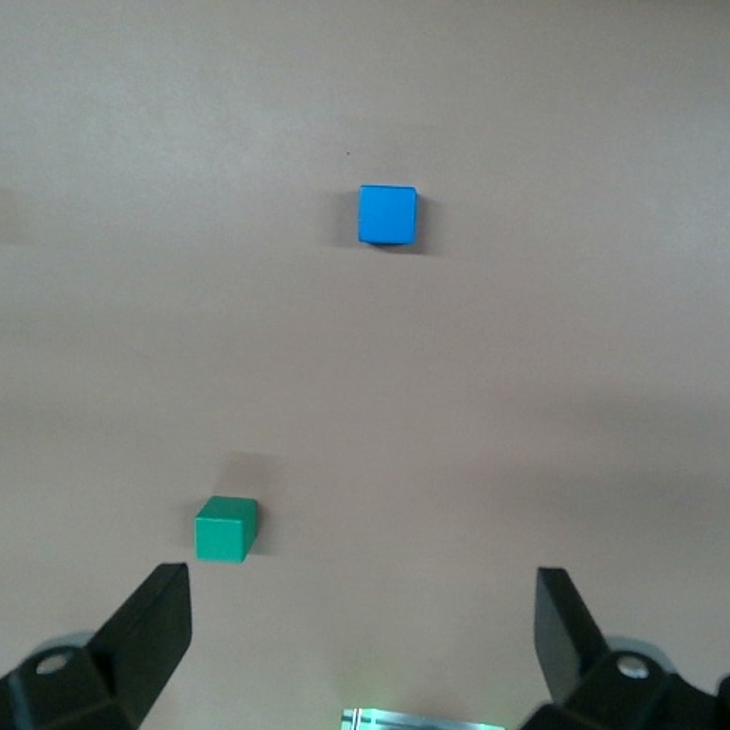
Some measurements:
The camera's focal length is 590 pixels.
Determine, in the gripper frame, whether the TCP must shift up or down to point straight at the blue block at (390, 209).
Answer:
up
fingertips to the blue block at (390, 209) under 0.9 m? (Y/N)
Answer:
Y
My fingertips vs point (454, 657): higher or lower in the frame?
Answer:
higher
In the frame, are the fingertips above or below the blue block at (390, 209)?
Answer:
below
